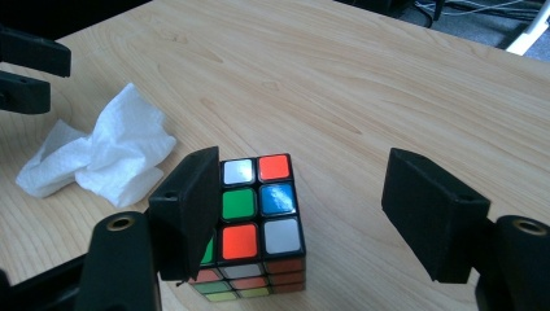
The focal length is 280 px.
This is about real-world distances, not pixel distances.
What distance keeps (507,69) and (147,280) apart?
1.125 ft

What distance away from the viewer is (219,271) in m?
0.12

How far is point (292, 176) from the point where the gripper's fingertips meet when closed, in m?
0.03

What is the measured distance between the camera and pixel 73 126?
0.872ft

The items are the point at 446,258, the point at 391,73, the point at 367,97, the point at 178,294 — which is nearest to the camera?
the point at 446,258

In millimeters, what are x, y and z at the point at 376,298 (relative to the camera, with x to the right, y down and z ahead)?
(56, 78, 152)

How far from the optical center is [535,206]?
178 mm

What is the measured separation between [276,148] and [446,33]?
5.376 feet

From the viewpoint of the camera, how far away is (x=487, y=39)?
1.38 m

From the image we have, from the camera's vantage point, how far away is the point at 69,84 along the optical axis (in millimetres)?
313

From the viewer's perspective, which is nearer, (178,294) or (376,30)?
(178,294)

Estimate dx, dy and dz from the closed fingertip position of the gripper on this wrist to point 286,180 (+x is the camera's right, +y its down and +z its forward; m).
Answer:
(-0.003, 0.006, 0.025)

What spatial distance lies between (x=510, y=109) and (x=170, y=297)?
292 millimetres

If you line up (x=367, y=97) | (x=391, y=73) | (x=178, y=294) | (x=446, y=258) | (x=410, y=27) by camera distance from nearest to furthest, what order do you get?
(x=446, y=258) < (x=178, y=294) < (x=367, y=97) < (x=391, y=73) < (x=410, y=27)

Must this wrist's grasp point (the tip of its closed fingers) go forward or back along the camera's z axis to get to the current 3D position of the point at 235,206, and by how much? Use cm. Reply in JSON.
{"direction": "forward", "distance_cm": 1.8}

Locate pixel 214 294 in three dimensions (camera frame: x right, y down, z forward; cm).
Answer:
(-3.1, 7.3, 14.6)

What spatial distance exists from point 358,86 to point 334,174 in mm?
108

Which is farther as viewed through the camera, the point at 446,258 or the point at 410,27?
the point at 410,27

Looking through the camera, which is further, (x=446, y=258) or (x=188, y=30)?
(x=188, y=30)

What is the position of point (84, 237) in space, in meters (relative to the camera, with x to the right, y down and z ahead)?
(-0.129, 0.056, 0.190)

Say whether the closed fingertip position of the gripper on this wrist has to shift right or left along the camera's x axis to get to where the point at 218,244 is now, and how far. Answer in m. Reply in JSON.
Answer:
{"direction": "left", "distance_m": 0.033}

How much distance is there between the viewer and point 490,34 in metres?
1.40

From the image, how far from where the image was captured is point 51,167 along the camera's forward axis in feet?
0.66

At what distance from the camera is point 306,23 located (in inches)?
14.00

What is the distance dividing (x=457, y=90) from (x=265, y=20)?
0.804 ft

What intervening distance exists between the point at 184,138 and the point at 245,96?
7.1 cm

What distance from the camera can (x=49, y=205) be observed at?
21.0 cm
